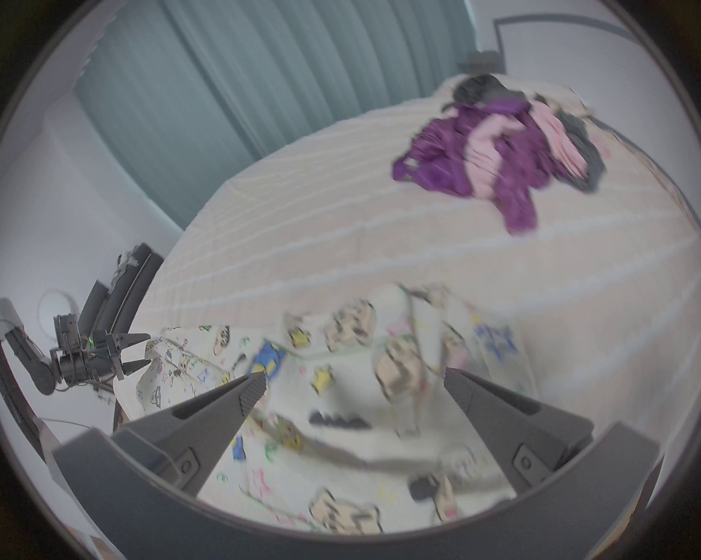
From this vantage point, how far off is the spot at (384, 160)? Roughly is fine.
~0.36 metres
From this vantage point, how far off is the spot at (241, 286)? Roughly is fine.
~0.28 metres
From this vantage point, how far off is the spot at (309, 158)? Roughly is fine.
~0.57 metres
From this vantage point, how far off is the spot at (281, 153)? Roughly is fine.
~0.85 metres
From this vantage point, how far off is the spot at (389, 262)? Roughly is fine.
~0.20 metres
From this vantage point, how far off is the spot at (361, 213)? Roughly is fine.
~0.27 metres
